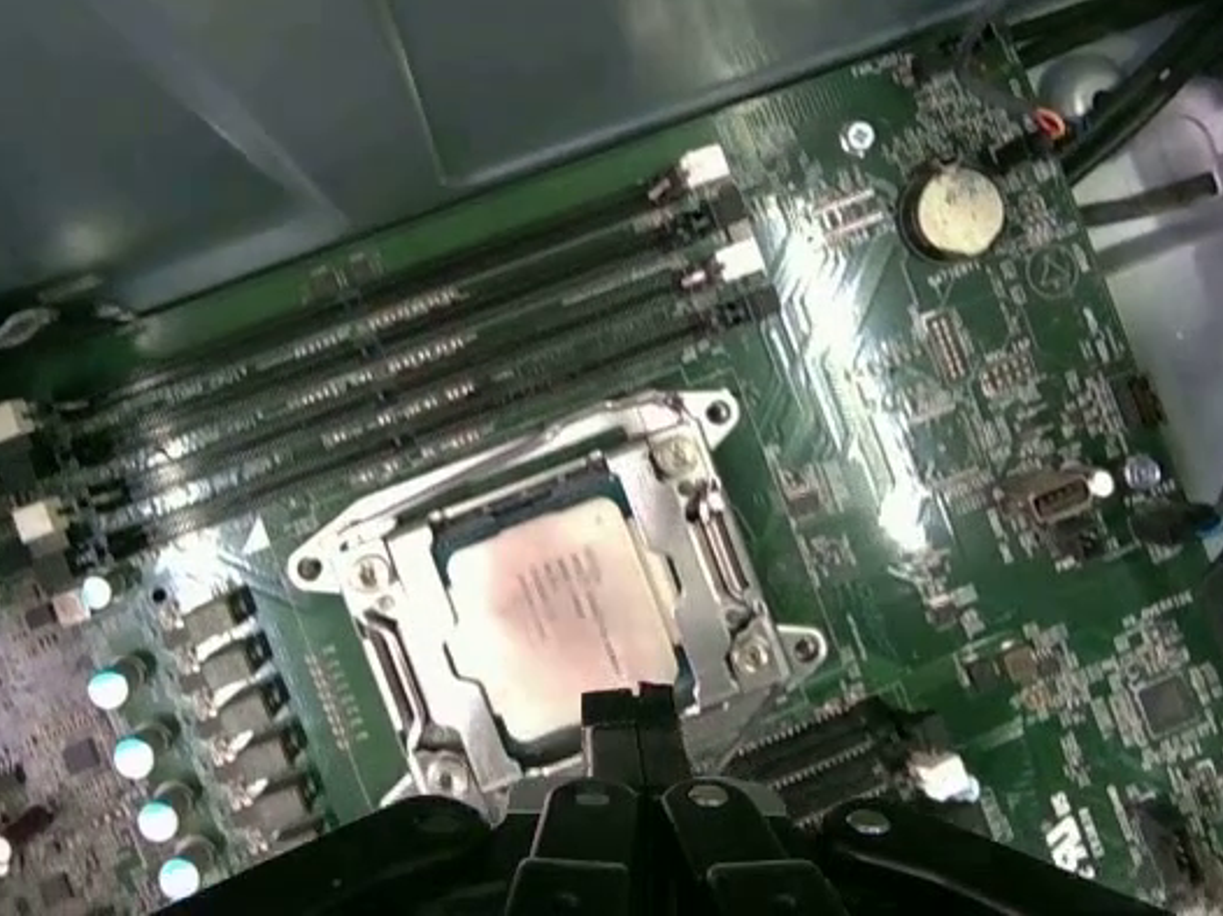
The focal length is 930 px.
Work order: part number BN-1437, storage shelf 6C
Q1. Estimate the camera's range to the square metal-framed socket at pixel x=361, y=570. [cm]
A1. Around 19.3 cm.

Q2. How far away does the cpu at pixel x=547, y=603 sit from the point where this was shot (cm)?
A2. 19.2 cm, roughly.

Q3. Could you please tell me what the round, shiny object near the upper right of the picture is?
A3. It is a coin cell battery.

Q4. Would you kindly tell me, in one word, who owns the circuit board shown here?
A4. Unknown

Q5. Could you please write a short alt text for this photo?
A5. A black gripper reaches over the inside of an opened computer.

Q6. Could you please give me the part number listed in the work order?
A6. BN-1437

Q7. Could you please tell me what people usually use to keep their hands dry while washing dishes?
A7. Rubber gloves

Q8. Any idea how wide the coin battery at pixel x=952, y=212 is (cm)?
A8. I'd say 2.3 cm.

